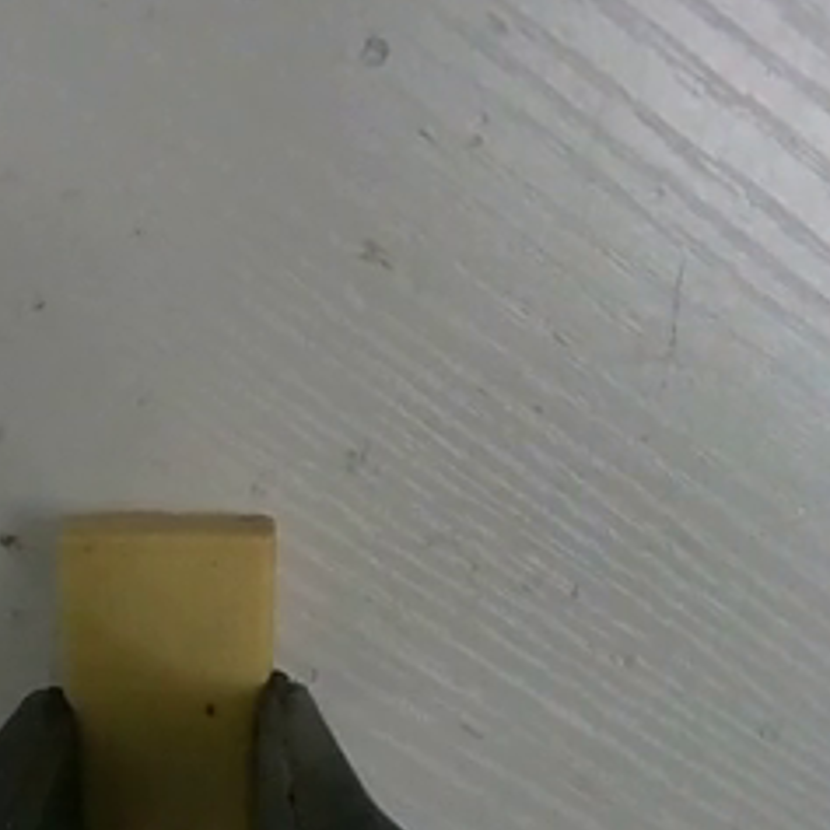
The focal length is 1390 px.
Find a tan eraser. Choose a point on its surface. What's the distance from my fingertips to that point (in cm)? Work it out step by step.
Where the fingertips would meet: pixel (174, 717), depth ≈ 14.9 cm
Tan eraser: pixel (166, 618), depth ≈ 14.0 cm
Forward = object depth − fingertip depth = 14.0 − 14.9 = -0.9 cm
Right of the fingertips ≈ -0.1 cm
Down from the fingertips ≈ -1.1 cm
Total distance = √(forward² + right² + down²) = √((-0.9)² + (-0.1)² + (-1.1)²) = 1.4 cm
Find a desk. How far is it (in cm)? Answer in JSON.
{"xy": [674, 110], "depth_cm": 13.8}
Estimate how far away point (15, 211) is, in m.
0.141
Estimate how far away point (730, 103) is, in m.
0.138
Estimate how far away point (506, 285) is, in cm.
14.2
